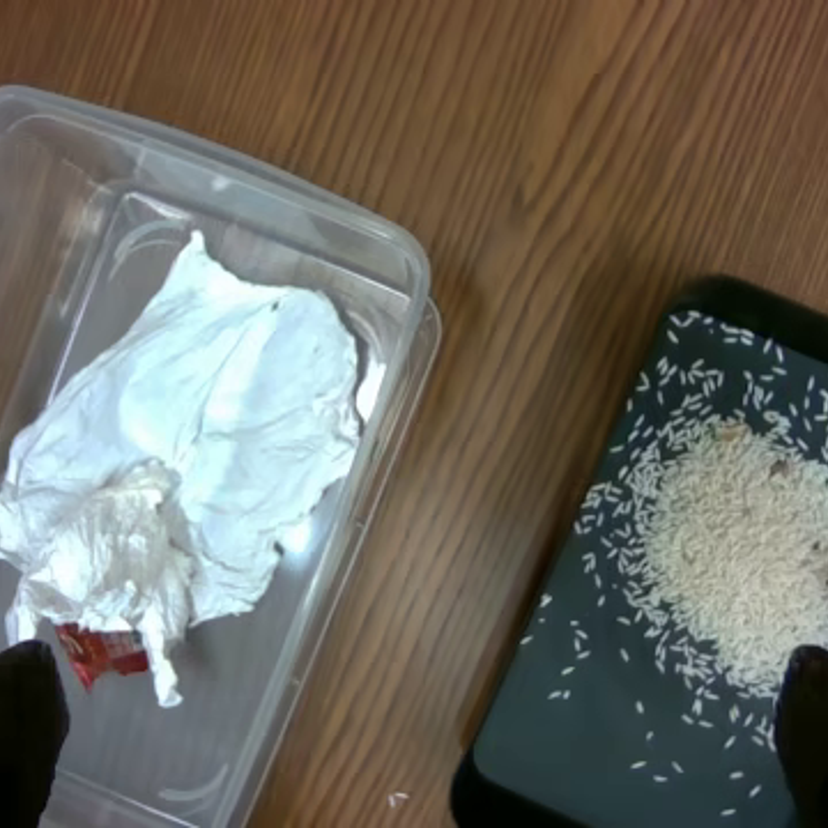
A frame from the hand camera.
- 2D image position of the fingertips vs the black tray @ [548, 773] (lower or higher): Higher
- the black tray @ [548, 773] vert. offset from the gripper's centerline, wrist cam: Down 24.1 centimeters
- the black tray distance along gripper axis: 18.6 centimeters
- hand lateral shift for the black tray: Right 6.3 centimeters
